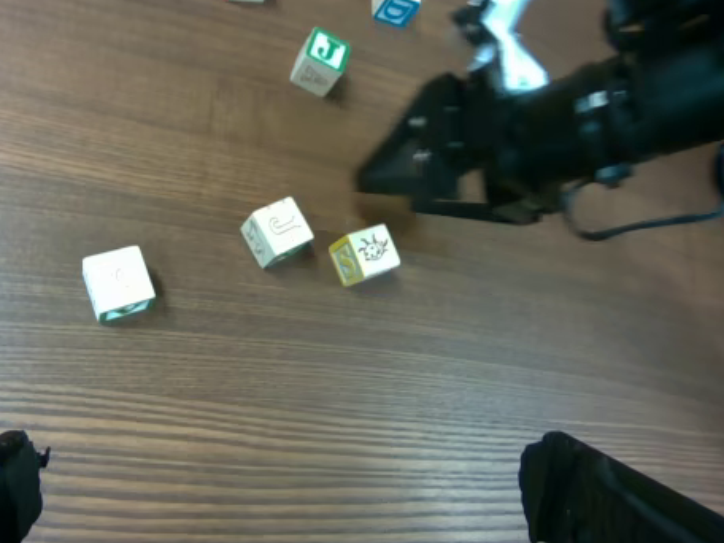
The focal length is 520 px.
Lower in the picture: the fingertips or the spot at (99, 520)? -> The spot at (99, 520).
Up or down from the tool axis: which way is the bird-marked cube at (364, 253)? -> Down.
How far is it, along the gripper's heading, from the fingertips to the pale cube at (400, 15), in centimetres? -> Roughly 40.9 cm.
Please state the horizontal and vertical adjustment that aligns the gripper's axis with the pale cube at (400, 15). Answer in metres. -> Right 0.091 m, up 0.079 m.
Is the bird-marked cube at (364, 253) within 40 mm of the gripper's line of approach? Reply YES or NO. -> NO.
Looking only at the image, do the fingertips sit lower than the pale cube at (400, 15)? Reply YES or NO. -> YES.
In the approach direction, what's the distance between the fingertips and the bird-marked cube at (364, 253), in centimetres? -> Roughly 23.3 cm.
